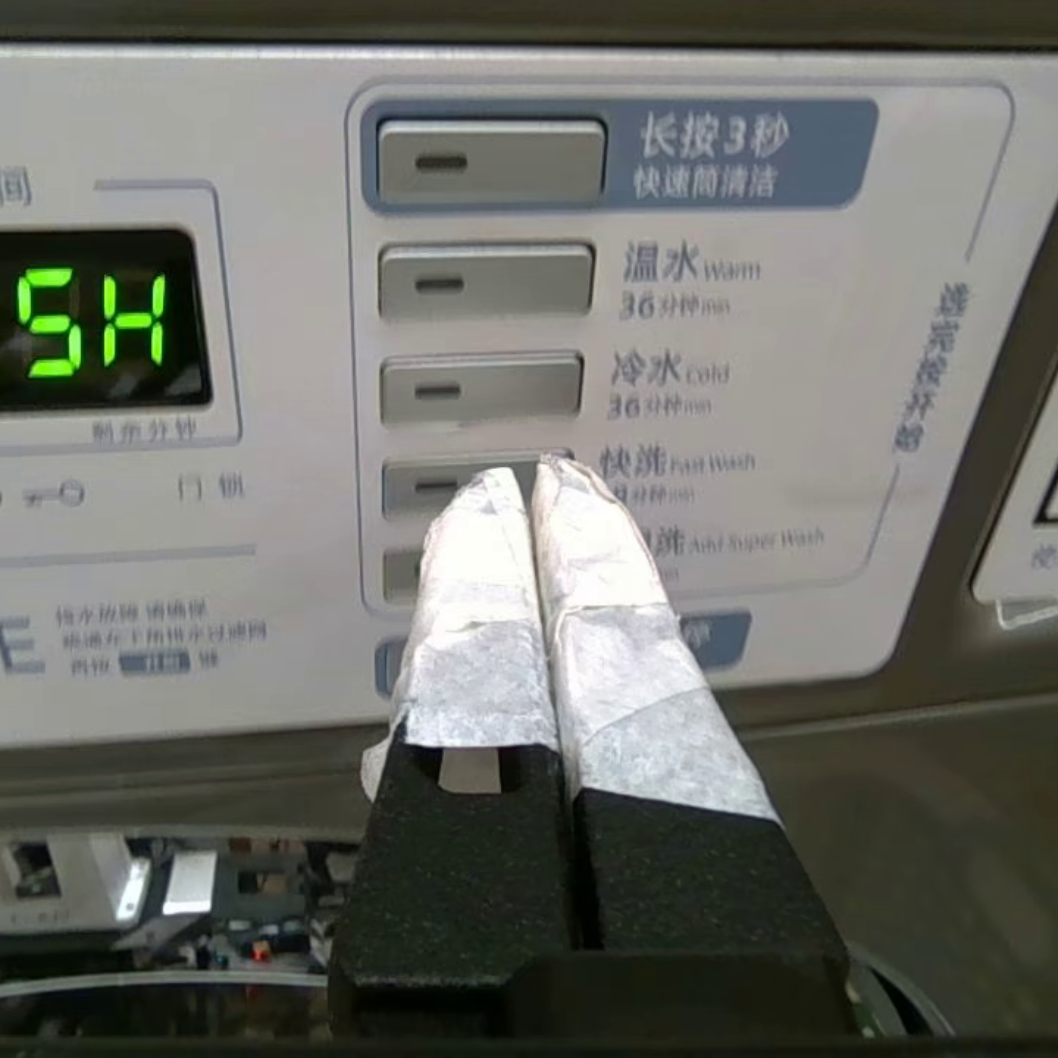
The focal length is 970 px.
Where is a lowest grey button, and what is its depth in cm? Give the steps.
Position in the image: (441, 281)
Opposite edges: (380, 283), (590, 278)
Size in pixels = sqrt((590 - 380)**2 + (283 - 278)**2) = 210 px
Actual size ~ 2.9 cm
Depth = focal length * actual size / size in pixels = 970 * 2.9 / 210 = 13.4 cm
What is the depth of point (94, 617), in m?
0.155
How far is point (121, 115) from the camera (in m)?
0.115
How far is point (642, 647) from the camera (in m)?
0.095
